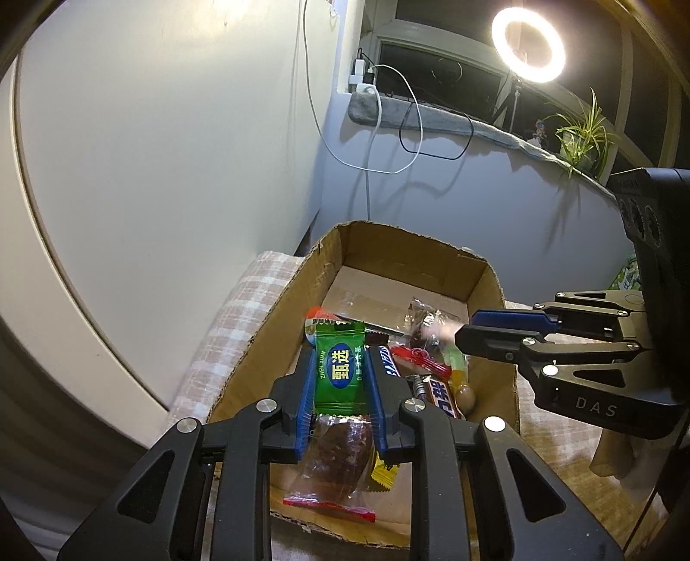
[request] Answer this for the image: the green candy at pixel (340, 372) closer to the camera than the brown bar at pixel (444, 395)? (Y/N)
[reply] Y
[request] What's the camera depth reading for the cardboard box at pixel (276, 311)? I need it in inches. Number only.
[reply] 6.9
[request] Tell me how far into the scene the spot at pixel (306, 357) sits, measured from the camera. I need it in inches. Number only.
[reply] 4.4
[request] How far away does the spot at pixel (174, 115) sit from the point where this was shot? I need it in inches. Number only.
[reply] 4.8
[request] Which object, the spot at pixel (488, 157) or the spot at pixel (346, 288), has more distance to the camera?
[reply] spot at pixel (488, 157)
